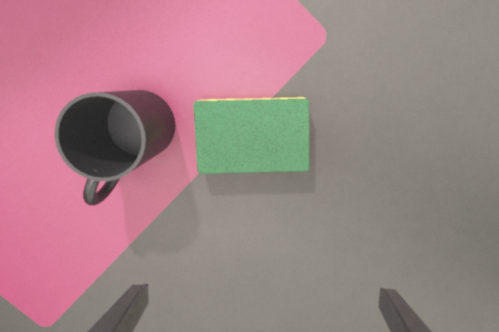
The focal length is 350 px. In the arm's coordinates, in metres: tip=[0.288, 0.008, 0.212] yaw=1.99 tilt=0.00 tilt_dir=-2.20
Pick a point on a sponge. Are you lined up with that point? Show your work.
Sponge: at (252, 135)
Going straight down, the gripper lands at: (267, 177)
Offset right in the image ≈ -0.016 m
Offset up in the image ≈ 0.049 m
Image right, in the arm's axes = (cos(yaw), sin(yaw)) = (cos(1.99), sin(1.99)) = (-0.407, 0.913)
Image up, in the arm's axes = (-sin(yaw), cos(yaw)) = (-0.913, -0.407)
Move = offset right × image right + offset up × image up = -0.016 × (-0.407, 0.913) + 0.049 × (-0.913, -0.407) = (-0.038, -0.035) m
Goal = tip + move = (0.288, 0.008) + (-0.038, -0.035) = (0.250, -0.027) m
Distance to move = √((-0.038)² + (-0.035)²) = 0.052 m
Lined up (within 0.02 m)? 0.052 ≥ 0.02, so no
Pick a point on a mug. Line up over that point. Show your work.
Mug: at (111, 136)
Going straight down, the gripper lands at: (267, 177)
Offset right in the image ≈ -0.158 m
Offset up in the image ≈ 0.040 m
Image right, in the arm's axes = (cos(yaw), sin(yaw)) = (cos(1.99), sin(1.99)) = (-0.407, 0.913)
Image up, in the arm's axes = (-sin(yaw), cos(yaw)) = (-0.913, -0.407)
Move = offset right × image right + offset up × image up = -0.158 × (-0.407, 0.913) + 0.040 × (-0.913, -0.407) = (0.028, -0.161) m
Goal = tip + move = (0.288, 0.008) + (0.028, -0.161) = (0.316, -0.153) m
Distance to move = √(0.028² + (-0.161)²) = 0.163 m
Lined up already (within 0.02 m)? 0.163 ≥ 0.02, so no
